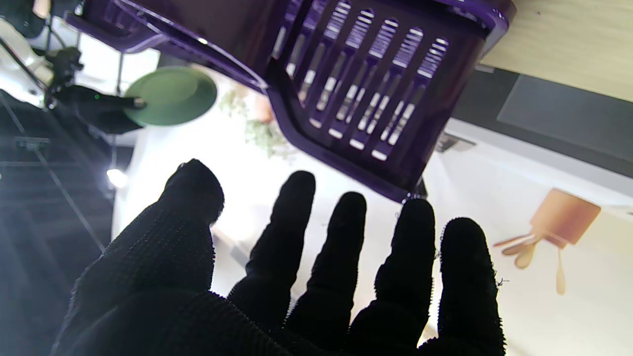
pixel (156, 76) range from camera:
531 mm
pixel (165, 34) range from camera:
237 mm
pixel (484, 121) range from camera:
543 mm
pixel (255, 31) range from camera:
190 mm
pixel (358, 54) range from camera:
214 mm
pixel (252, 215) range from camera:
871 mm
